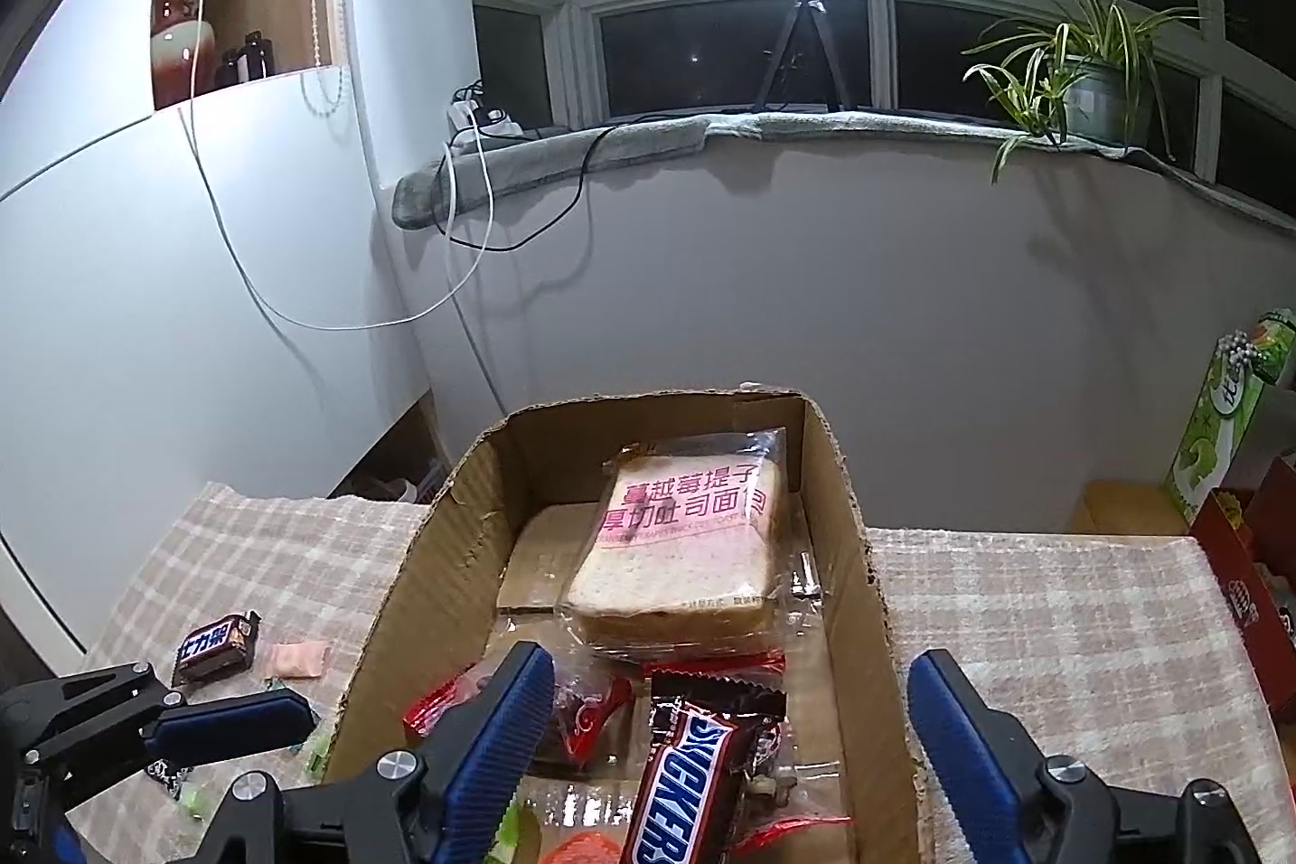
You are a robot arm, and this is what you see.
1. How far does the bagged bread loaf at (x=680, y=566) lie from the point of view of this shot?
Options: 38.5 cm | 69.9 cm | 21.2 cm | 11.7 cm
21.2 cm
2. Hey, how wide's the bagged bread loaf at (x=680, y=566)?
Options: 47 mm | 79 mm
79 mm
